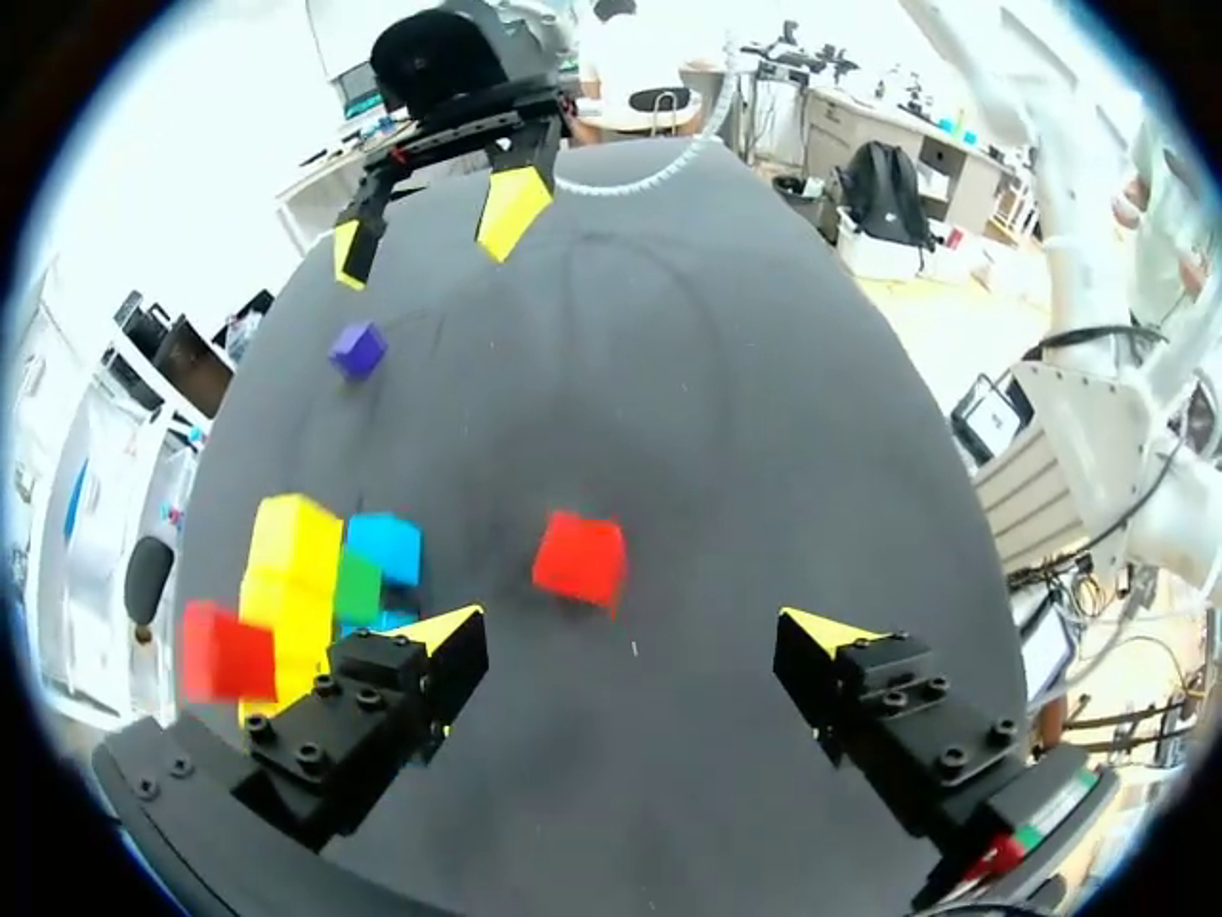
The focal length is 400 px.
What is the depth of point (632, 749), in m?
0.146
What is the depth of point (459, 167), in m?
2.128
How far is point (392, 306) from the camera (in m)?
0.304
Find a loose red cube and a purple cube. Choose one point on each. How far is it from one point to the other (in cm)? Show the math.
Loose red cube: pixel (579, 558), depth: about 15.9 cm
Purple cube: pixel (354, 346), depth: about 24.0 cm
Difference across the image: about 22.5 cm
Depth difference = 24.0 - 15.9 = 8.1 cm
Total distance = sqrt(difference across the image^2 + depth difference^2) = sqrt(22.5^2 + 8.1^2) = 23.9 cm
